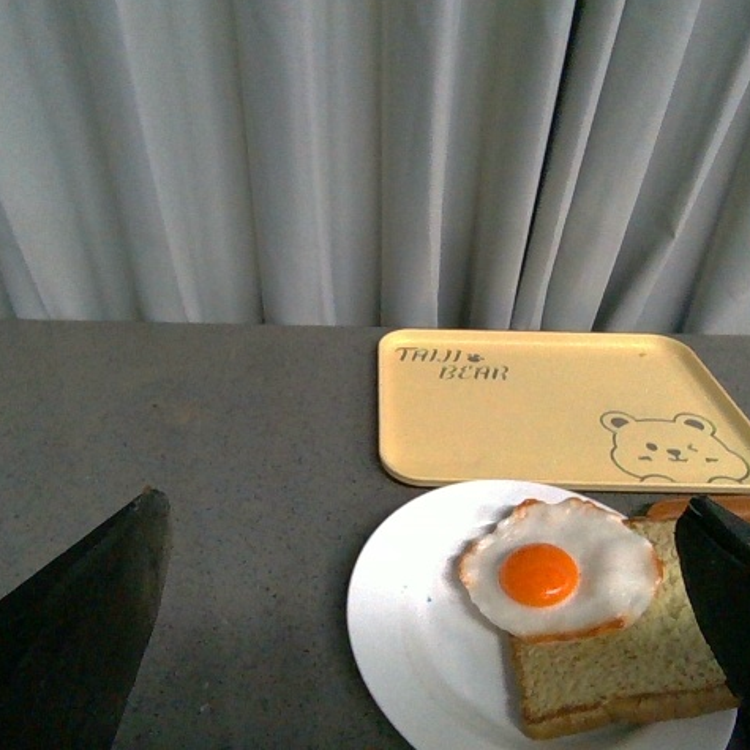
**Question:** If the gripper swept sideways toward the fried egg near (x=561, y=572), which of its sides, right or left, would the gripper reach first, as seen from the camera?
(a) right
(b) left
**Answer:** b

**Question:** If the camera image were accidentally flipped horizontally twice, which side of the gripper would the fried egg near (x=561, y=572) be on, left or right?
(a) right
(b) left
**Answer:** a

